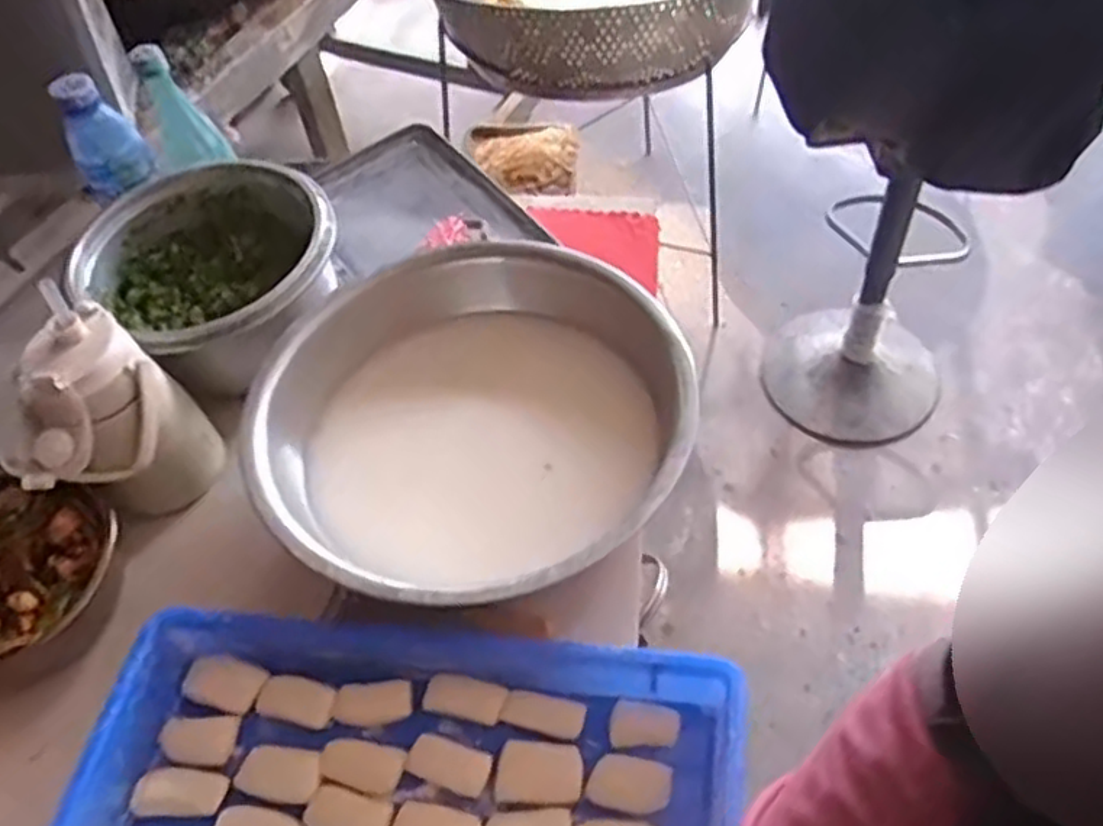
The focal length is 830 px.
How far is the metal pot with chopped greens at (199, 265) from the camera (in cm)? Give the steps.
Edges: (301, 172), (145, 353)
True span ≈ 24.4 cm
Span in the image = sqrt((301 - 145)^2 + (353 - 172)^2) = 239 px
Depth = focal length * true span / span in the image = 830 * 24.4 / 239 = 84.7 cm
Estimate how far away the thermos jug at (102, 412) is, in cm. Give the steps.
Edges: (16, 392), (224, 444)
True span ≈ 18.4 cm
Span in the image = sqrt((224 - 16)^2 + (444 - 392)^2) = 214 px
Depth = focal length * true span / span in the image = 830 * 18.4 / 214 = 71.4 cm
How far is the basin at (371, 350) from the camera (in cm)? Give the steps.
Edges: (240, 424), (696, 424)
True span ≈ 40.6 cm
Span in the image = 696 - 240 = 456 px
Depth = focal length * true span / span in the image = 830 * 40.6 / 456 = 73.9 cm
